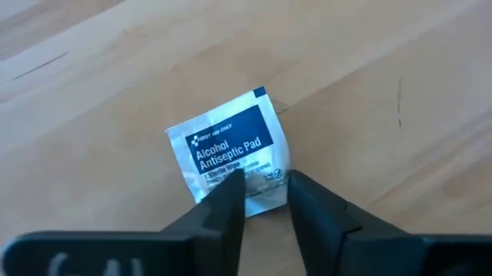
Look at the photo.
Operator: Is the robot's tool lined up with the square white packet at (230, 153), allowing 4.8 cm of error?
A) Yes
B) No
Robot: A)
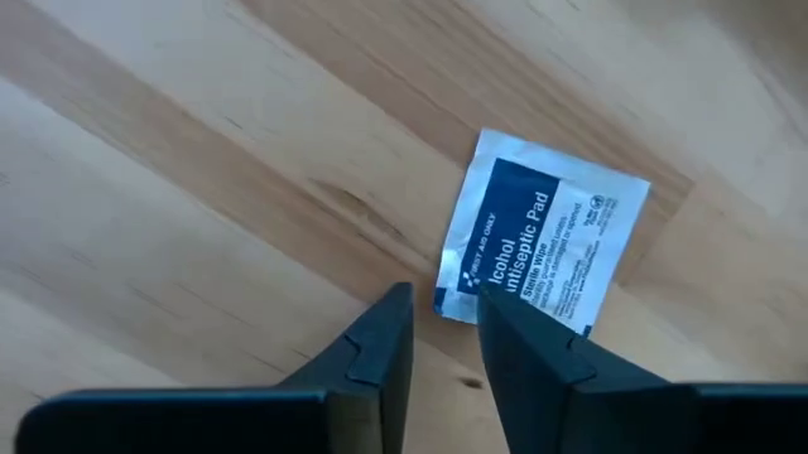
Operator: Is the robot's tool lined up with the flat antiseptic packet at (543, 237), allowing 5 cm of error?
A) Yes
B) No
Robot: A)
